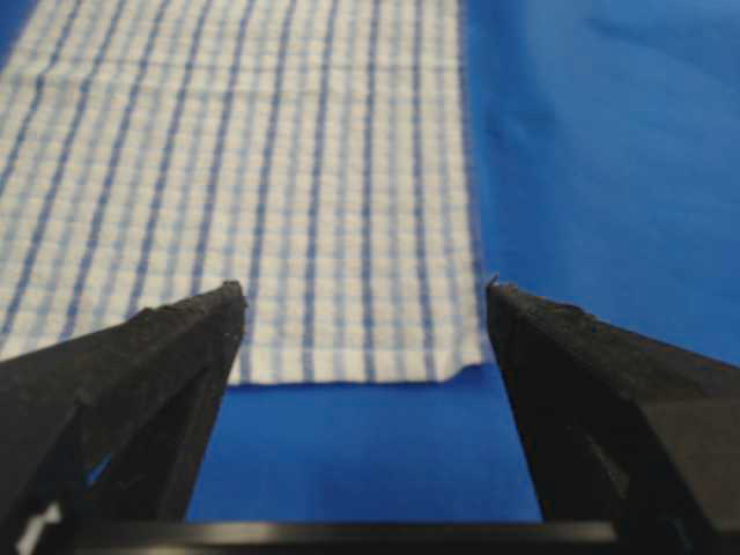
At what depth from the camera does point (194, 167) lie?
0.395 m

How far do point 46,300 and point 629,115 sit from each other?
33.2 centimetres

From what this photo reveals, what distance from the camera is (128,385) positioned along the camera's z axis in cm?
10.3

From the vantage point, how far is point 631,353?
0.362ft

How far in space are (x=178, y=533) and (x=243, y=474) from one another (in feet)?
0.743

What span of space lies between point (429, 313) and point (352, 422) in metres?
0.065

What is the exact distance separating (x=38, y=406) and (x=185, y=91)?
14.32 inches

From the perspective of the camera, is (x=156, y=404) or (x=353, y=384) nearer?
(x=156, y=404)

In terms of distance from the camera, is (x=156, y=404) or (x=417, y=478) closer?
(x=156, y=404)

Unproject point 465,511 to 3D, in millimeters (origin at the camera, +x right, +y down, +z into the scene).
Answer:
(44, 96, 296)

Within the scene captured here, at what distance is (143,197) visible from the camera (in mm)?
382

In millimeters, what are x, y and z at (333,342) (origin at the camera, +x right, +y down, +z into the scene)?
(-11, 32, 336)

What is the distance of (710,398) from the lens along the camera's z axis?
0.092m

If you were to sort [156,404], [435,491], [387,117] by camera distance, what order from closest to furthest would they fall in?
[156,404], [435,491], [387,117]

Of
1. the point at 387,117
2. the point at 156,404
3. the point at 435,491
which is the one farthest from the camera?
the point at 387,117

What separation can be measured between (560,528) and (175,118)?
1.223 ft

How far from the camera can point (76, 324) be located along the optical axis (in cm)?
33.7

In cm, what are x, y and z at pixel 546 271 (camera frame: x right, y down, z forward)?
(9.2, -0.1, 36.0)

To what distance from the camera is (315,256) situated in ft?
1.193

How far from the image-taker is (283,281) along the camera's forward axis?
0.354 metres

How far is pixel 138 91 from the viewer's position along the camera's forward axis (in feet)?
1.407

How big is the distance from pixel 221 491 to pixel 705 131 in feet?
1.090
